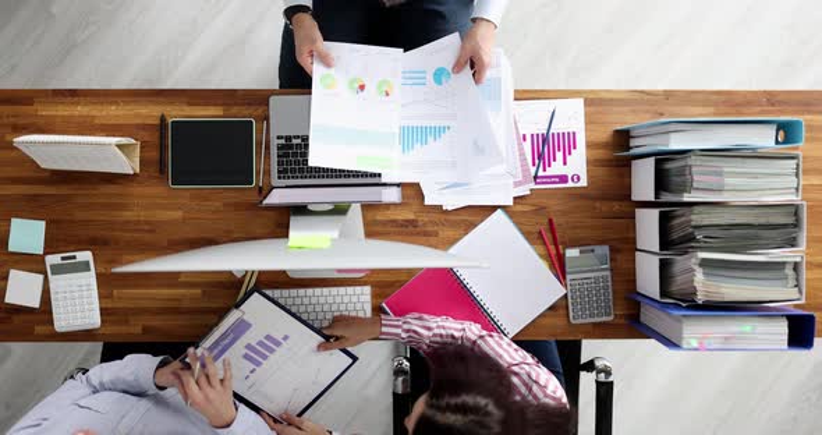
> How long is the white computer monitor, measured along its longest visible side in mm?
about 540 mm
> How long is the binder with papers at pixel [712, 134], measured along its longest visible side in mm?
about 314 mm
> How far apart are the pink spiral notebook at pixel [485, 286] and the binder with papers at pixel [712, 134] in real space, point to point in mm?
about 482 mm
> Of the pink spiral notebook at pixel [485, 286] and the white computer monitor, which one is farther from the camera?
the pink spiral notebook
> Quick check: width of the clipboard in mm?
about 238 mm
